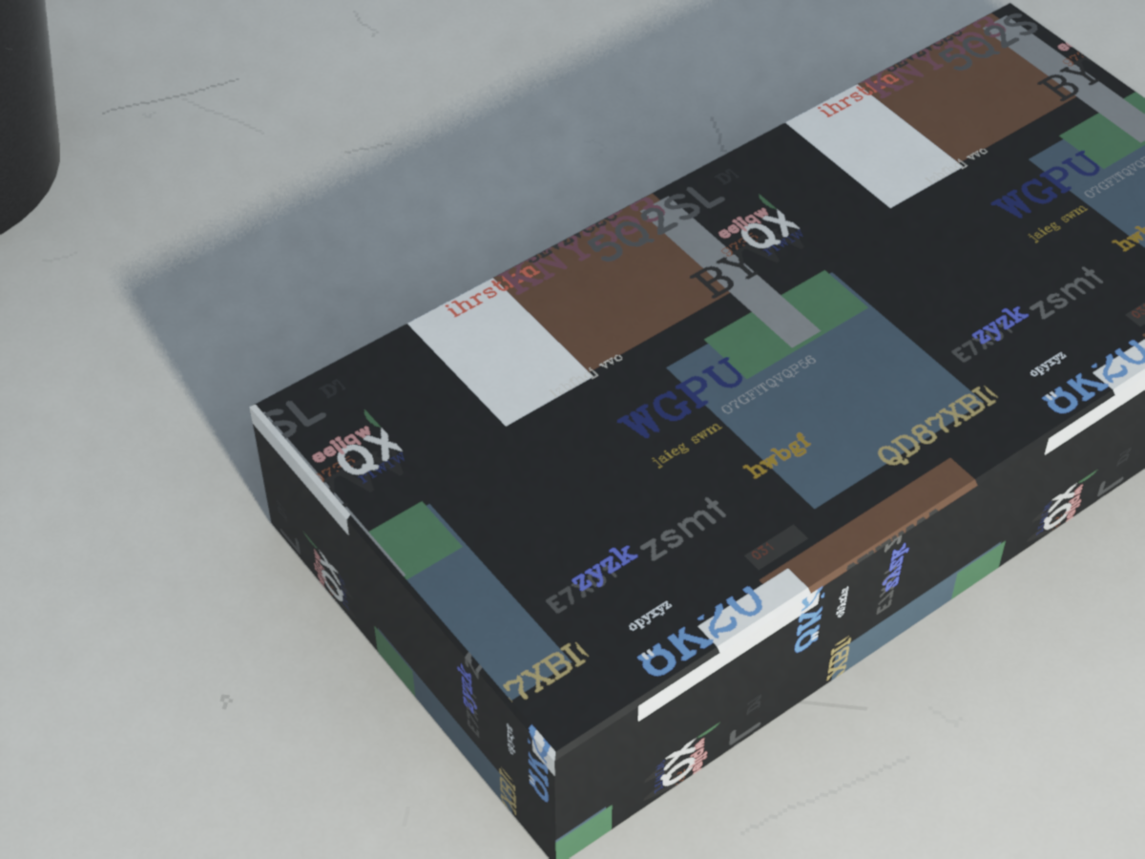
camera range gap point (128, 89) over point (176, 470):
0.070 m
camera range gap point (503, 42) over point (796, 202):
0.084 m
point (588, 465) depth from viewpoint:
0.344 m
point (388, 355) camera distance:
0.361 m
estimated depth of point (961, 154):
0.394 m
